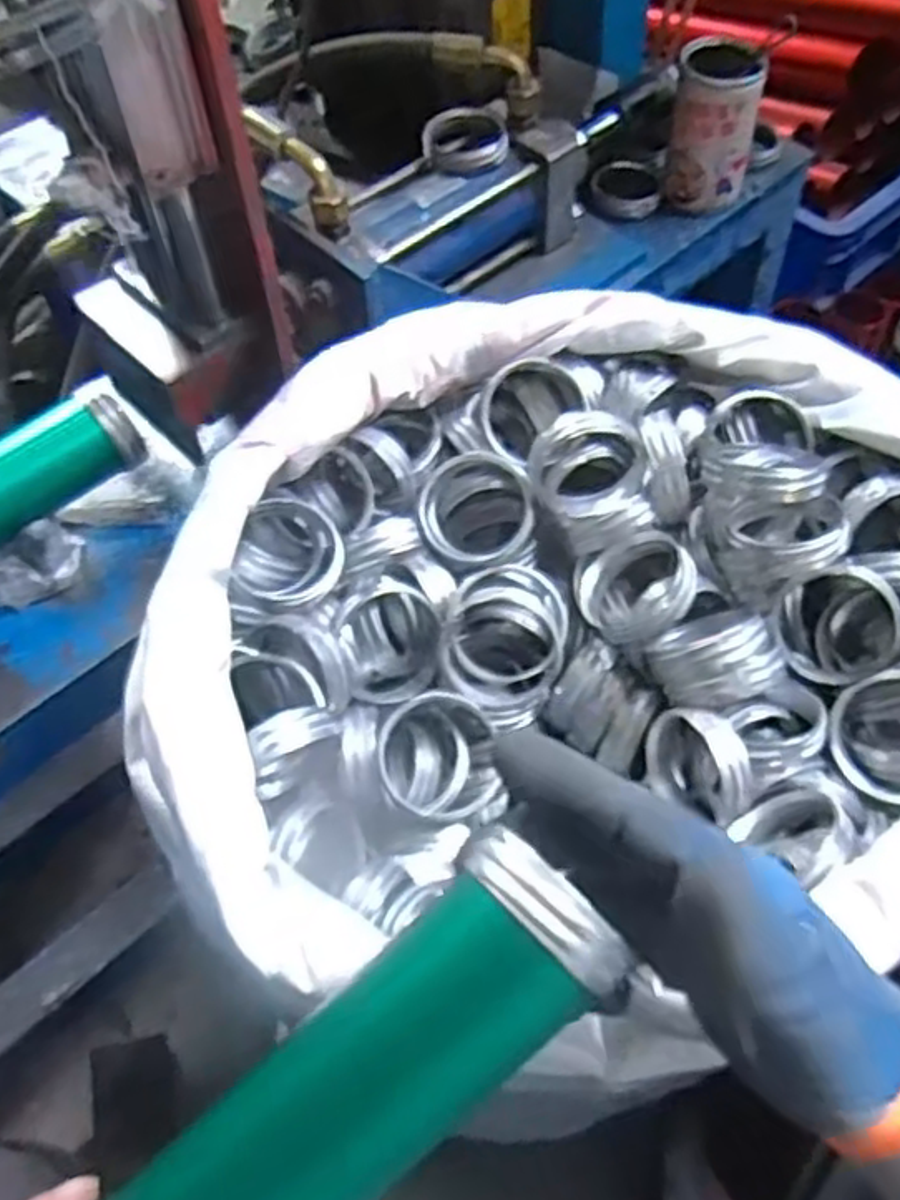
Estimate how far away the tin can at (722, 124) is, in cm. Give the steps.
Opposite edges: (721, 36), (698, 215)
True size ~ 13.8 cm
Size in the image = sqrt((721 - 698)**2 + (215 - 36)**2) = 180 px
Focal length ~ 980 px
Distance = focal length * true size / size in the image = 980 * 13.8 / 180 = 75.1 cm
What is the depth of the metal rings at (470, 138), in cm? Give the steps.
Opposite edges: (421, 142), (509, 142)
True size ~ 6.2 cm
Size in the image = 509 - 421 = 88 px
Distance = focal length * true size / size in the image = 980 * 6.2 / 88 = 69.0 cm
